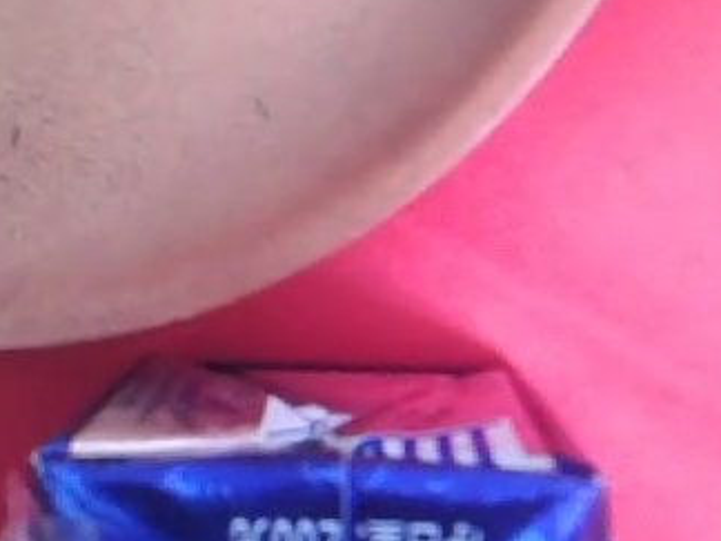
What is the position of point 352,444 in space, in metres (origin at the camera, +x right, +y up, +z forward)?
(-0.001, -0.014, 0.085)

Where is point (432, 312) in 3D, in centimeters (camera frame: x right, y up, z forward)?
(0.8, -0.5, 12.3)

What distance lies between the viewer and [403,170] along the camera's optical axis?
107mm

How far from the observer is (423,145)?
0.107 m

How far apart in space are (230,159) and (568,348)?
4.2 centimetres

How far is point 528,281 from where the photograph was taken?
121 millimetres

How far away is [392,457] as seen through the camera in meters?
0.082

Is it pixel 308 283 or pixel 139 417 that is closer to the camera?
pixel 139 417

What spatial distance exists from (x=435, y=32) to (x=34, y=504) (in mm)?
61

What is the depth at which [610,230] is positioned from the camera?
0.120 m

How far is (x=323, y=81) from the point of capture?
0.379 feet

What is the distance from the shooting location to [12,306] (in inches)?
4.53

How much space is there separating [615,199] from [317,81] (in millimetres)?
34

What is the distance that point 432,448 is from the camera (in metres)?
0.085

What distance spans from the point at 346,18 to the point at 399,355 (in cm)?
3.7

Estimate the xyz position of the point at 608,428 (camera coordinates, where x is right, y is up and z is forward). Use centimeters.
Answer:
(2.7, -1.7, 12.2)

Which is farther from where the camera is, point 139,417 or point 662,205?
point 662,205

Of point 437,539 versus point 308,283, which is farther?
point 308,283

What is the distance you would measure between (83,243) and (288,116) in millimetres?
26

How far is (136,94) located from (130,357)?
3.0 centimetres

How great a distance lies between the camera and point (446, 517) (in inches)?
3.12
